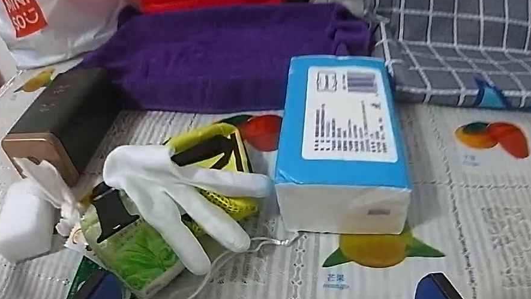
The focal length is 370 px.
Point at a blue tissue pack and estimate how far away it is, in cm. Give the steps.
Location: (342, 147)
Endpoints: (278, 143), (405, 148)
Apparent span = √((405 - 278)² + (148 - 143)²) = 127 px
True span ≈ 8.7 cm
Distance from the camera = focal length × true span / apparent span = 370 × 8.7 / 127 = 25.3 cm
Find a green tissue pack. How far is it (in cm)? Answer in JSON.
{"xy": [141, 255], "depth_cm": 22.5}
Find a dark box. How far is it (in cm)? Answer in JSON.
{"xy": [63, 117], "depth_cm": 30.7}
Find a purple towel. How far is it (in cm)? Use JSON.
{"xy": [225, 51], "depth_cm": 46.9}
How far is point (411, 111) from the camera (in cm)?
34.9
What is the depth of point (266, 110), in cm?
37.3
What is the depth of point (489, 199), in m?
0.27
